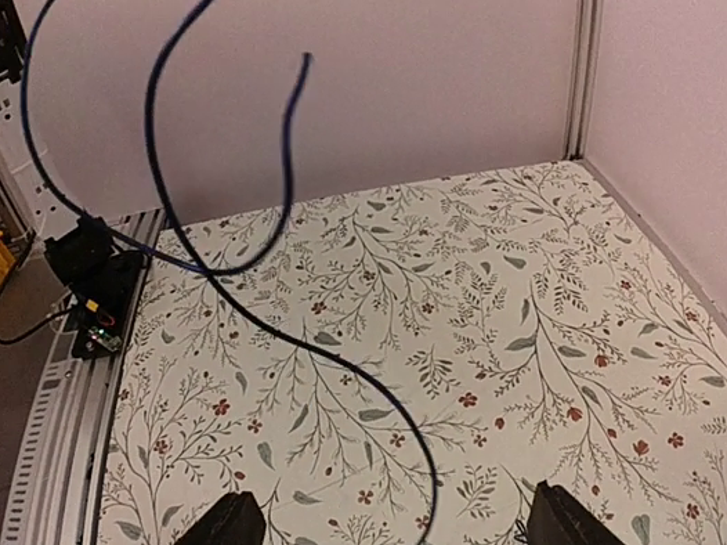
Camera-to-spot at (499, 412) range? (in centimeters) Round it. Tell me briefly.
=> Estimated at 42 cm.
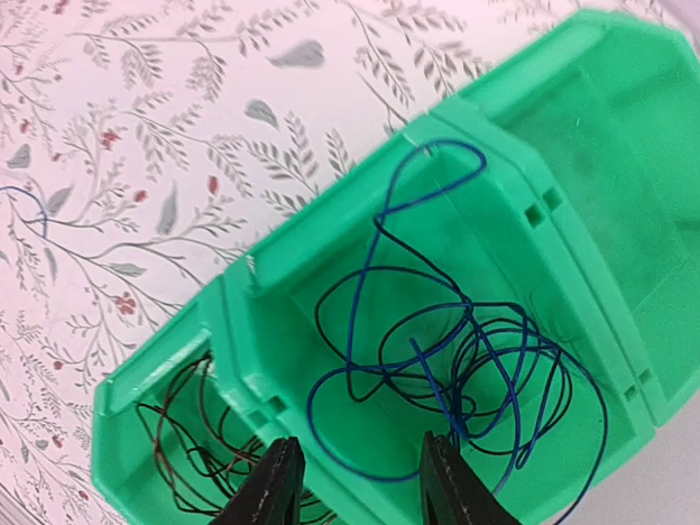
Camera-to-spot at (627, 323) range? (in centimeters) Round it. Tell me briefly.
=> Estimated at 12 cm.
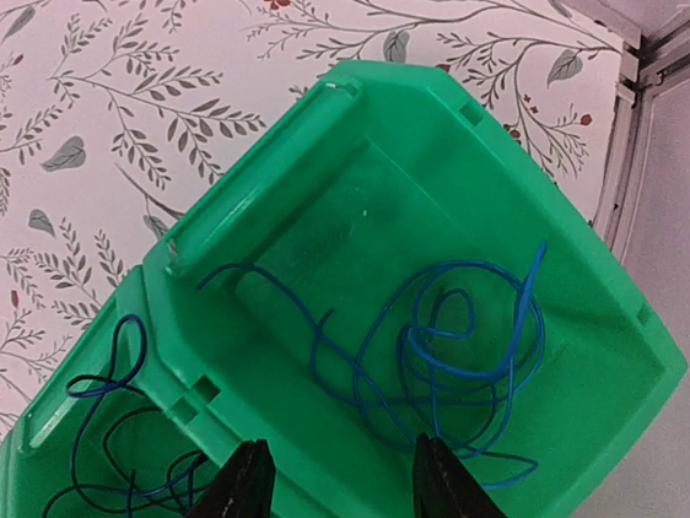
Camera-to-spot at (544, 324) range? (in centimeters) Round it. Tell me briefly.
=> Estimated at 19 cm.
